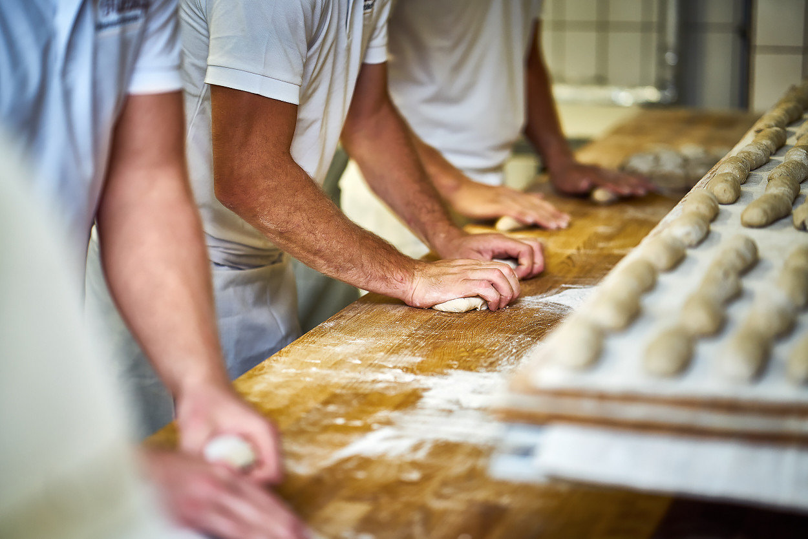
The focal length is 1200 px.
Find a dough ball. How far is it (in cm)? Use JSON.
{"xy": [577, 344], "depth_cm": 135.8}
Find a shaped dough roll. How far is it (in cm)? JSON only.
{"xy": [668, 352], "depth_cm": 133.9}
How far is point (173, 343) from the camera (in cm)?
151.8
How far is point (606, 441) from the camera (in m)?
1.335
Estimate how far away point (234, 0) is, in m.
1.902
